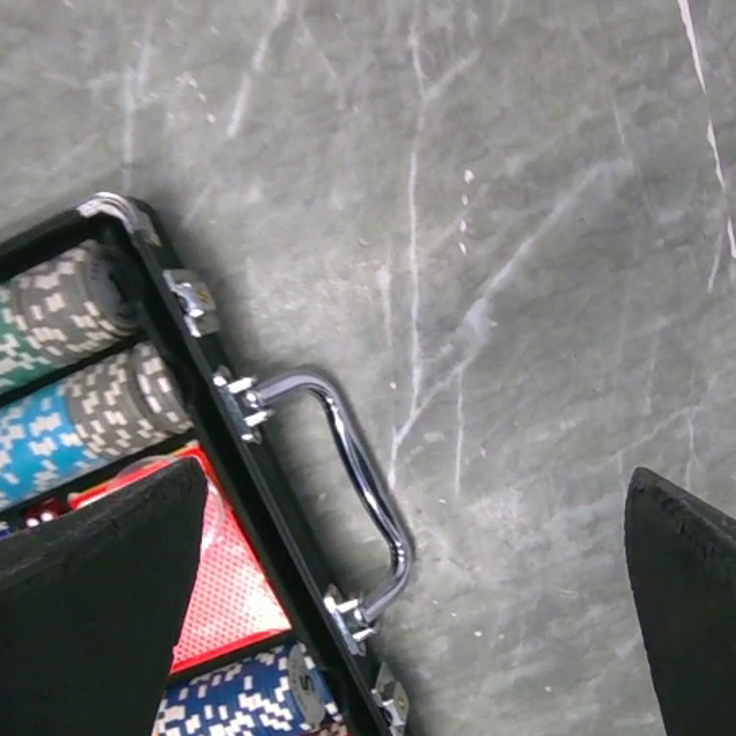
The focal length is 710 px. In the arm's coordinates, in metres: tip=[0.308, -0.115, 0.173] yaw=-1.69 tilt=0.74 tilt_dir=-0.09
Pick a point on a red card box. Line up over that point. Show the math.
Red card box: at (230, 570)
Where the gripper would land: (443, 379)
Error right in the picture ≈ -0.091 m
Error up in the picture ≈ -0.081 m
Picture right, in the arm's axes = (cos(yaw), sin(yaw)) = (cos(-1.69), sin(-1.69)) = (-0.119, -0.993)
Picture up, in the arm's axes = (-sin(yaw), cos(yaw)) = (0.993, -0.119)
Move = error right × picture right + error up × picture up = -0.091 × (-0.119, -0.993) + (-0.081) × (0.993, -0.119) = (-0.070, 0.100) m
New position = tip + move = (0.308, -0.115) + (-0.070, 0.100) = (0.238, -0.015) m
Distance to move = √((-0.070)² + 0.100²) = 0.122 m
Lined up already (within 0.02 m)? 0.122 ≥ 0.02, so no
